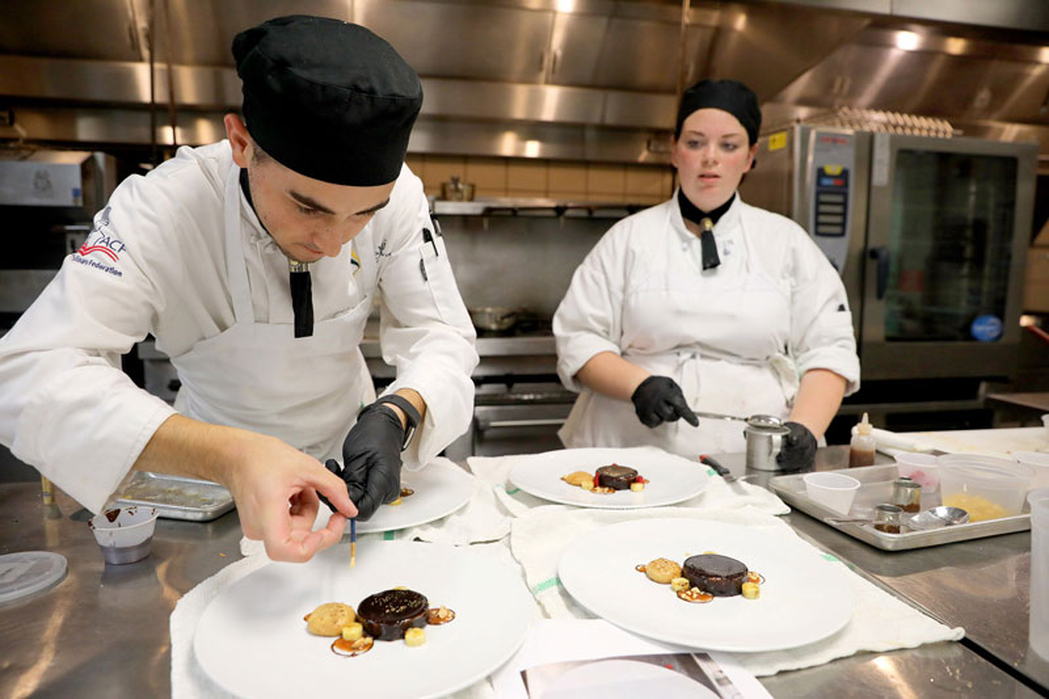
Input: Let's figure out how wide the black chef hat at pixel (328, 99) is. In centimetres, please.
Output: 21.5 centimetres.
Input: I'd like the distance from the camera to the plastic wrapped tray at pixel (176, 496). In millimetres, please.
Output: 1081 millimetres.
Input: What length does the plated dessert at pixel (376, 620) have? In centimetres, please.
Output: 13.7 centimetres.
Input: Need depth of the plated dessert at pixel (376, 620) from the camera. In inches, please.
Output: 30.4 inches.
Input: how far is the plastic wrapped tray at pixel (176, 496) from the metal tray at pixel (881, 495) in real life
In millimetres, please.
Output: 935 millimetres.
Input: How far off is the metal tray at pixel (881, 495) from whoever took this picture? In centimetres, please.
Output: 114.6 centimetres.
